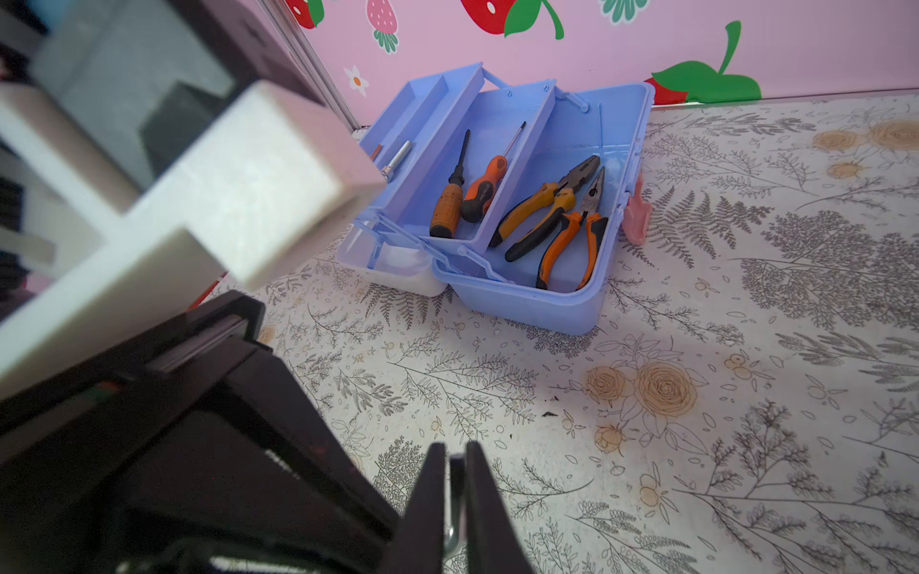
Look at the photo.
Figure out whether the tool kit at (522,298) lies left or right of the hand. Right
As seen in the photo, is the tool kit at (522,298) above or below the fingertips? Above
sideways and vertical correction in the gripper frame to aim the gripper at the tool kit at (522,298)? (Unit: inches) 2.3 in right / 1.8 in down
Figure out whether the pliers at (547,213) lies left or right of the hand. Right
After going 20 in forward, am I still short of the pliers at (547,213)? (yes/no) No
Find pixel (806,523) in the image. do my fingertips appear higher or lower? Higher
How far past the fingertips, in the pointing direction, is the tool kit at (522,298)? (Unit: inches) Around 6.7 in
